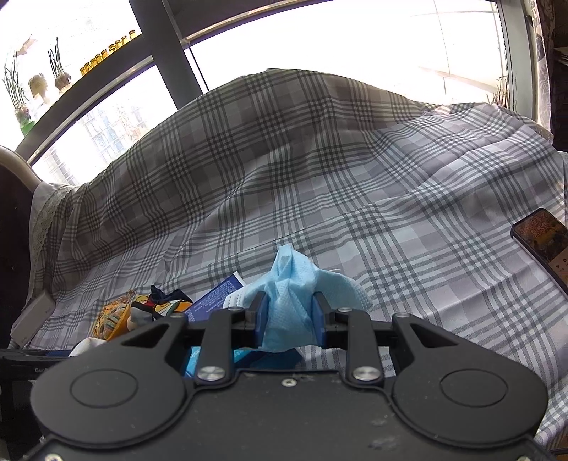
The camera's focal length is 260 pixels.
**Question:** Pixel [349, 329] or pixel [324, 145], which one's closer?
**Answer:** Pixel [349, 329]

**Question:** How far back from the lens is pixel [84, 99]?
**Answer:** 47.3 centimeters

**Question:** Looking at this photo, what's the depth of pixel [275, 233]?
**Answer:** 39.3 centimeters

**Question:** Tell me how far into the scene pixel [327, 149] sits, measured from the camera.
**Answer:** 46.1 centimeters

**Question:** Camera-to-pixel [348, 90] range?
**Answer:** 46.7 centimeters

